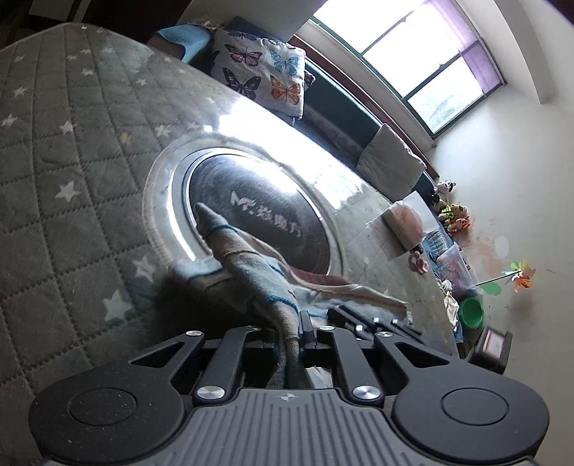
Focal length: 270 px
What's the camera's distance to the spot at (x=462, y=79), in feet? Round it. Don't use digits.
seven feet

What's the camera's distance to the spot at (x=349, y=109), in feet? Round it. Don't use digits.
six feet

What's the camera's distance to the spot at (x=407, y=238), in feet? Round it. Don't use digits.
two feet

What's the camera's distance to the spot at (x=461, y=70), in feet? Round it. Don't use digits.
seven feet

